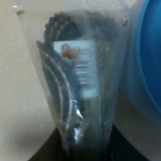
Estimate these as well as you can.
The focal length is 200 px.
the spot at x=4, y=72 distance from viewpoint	13.2cm
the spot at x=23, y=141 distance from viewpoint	13.3cm
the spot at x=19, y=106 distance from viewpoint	13.3cm
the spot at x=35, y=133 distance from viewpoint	13.5cm
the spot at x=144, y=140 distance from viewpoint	16.0cm
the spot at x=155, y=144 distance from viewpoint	16.2cm
